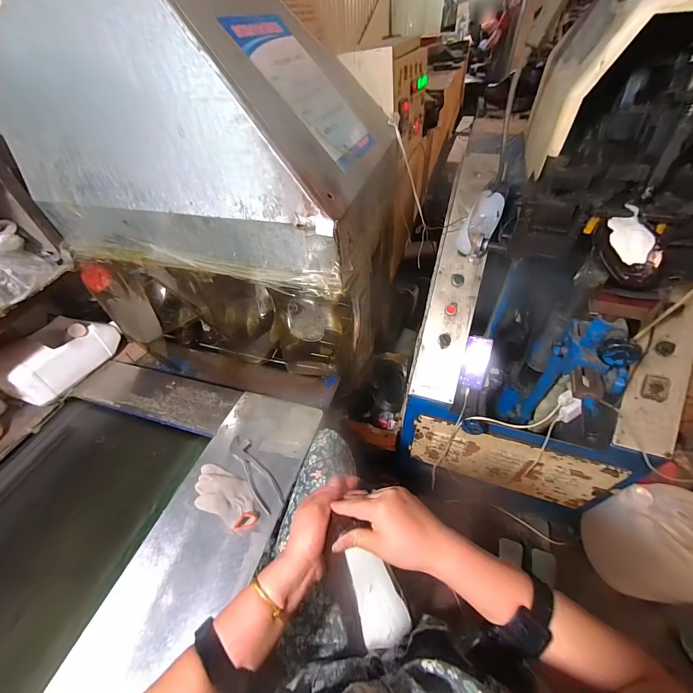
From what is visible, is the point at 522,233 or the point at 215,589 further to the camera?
the point at 522,233

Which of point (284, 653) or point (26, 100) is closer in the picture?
point (284, 653)

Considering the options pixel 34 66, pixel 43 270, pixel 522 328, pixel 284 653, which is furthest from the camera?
pixel 522 328

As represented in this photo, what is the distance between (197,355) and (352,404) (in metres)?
0.585

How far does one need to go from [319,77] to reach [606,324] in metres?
0.736

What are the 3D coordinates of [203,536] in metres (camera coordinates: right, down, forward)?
(-0.266, 0.353, 0.591)

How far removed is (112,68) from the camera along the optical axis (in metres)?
0.540

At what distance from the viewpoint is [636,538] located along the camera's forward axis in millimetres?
1020

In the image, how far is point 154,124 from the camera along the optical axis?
21.82 inches

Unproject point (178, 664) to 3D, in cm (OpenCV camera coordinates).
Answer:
(-17.0, 32.2, 32.3)

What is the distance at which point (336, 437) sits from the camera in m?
0.710

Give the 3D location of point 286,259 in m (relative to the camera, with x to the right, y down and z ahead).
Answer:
(-0.118, -0.170, 0.625)

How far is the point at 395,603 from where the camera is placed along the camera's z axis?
423mm

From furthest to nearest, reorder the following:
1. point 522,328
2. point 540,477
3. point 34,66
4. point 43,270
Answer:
1. point 522,328
2. point 540,477
3. point 43,270
4. point 34,66

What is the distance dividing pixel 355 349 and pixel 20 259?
0.805 meters

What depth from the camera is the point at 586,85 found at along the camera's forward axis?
55.7 centimetres

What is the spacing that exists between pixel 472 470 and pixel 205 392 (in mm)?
921

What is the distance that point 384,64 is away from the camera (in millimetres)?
769

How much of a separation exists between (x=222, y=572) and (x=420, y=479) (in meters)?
0.858

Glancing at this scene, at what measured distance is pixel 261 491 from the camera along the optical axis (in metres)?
0.641

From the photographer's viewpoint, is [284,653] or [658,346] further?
[658,346]

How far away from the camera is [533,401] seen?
0.896m

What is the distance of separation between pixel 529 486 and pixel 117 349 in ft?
4.598
